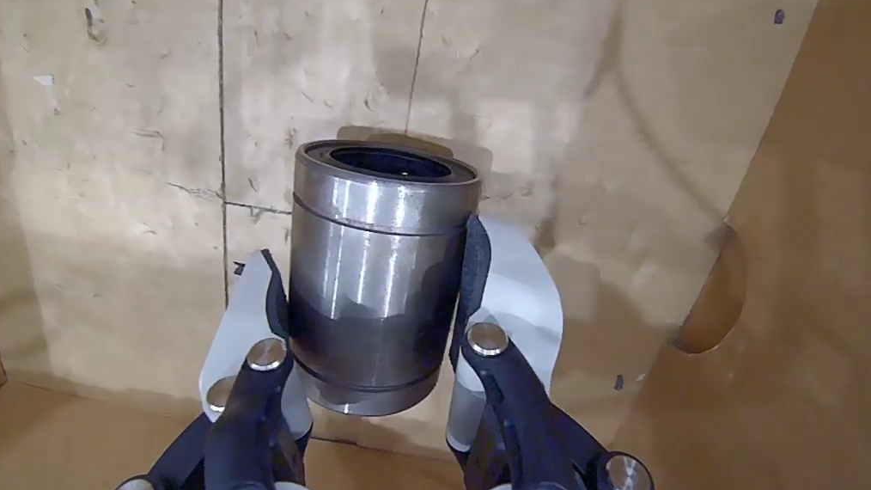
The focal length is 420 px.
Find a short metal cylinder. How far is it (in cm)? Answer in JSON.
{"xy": [379, 214], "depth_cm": 9.6}
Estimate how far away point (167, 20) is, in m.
0.126
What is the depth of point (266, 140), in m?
0.139
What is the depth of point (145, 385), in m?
0.184
